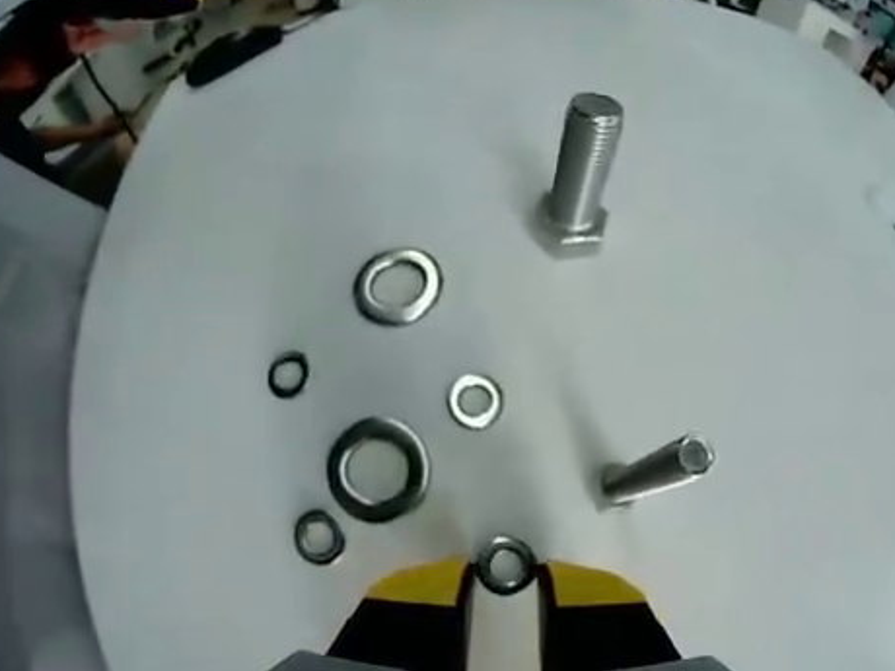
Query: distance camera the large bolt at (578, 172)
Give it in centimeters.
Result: Roughly 12.8 cm.
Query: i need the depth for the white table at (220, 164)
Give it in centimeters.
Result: Roughly 19.4 cm.
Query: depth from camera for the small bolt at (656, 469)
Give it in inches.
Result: Roughly 3.4 in.
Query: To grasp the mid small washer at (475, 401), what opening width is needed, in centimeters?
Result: Roughly 1.8 cm.
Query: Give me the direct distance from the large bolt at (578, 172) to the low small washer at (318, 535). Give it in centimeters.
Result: Roughly 15.2 cm.
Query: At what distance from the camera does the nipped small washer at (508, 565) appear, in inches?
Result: Roughly 4.8 in.
